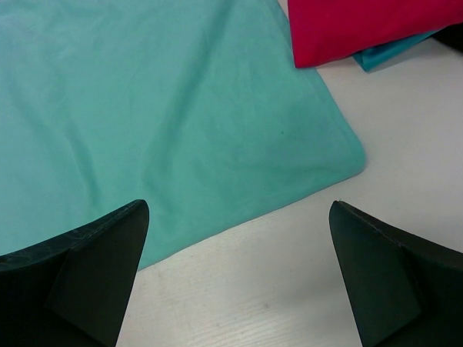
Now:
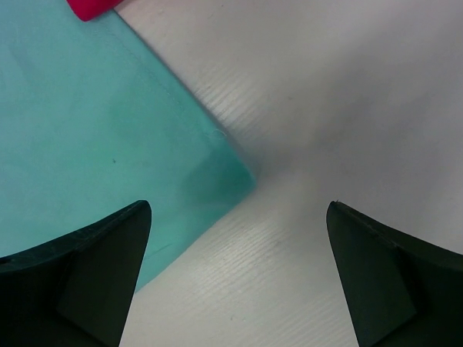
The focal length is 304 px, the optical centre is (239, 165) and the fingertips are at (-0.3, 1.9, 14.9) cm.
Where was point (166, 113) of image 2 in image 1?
[323, 118]
